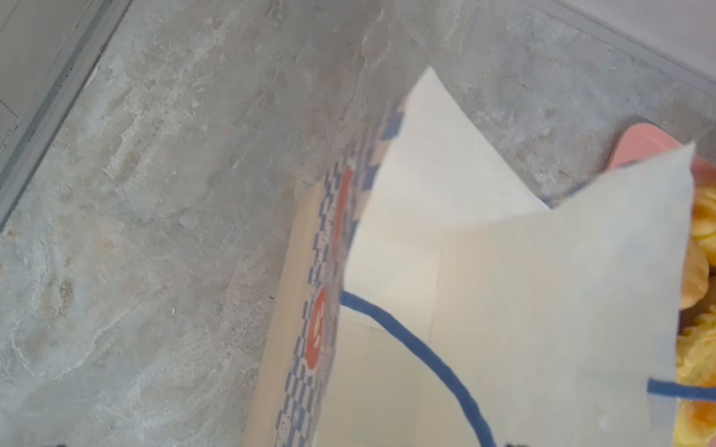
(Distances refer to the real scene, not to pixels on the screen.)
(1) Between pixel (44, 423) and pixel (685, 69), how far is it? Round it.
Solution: About 76 centimetres
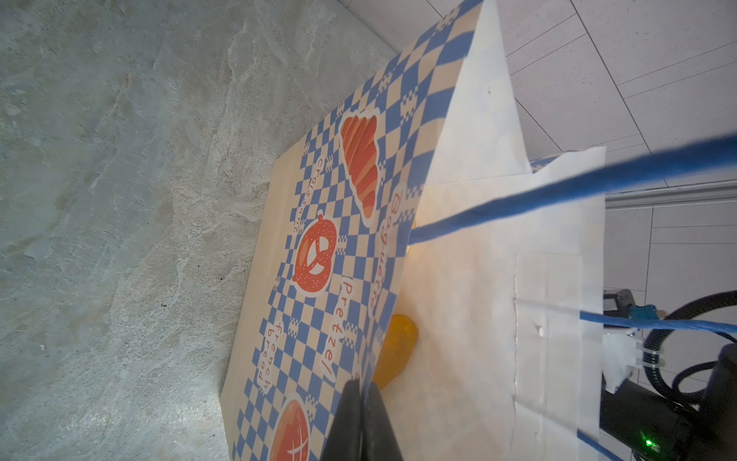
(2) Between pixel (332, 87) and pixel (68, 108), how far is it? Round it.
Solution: About 27 centimetres
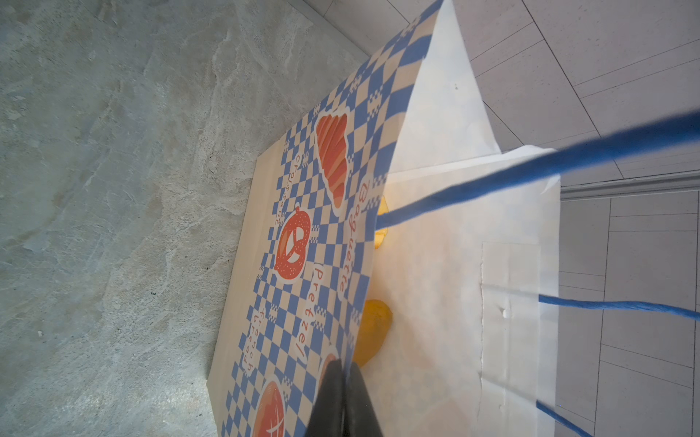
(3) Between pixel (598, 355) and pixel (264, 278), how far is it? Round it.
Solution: About 87 centimetres
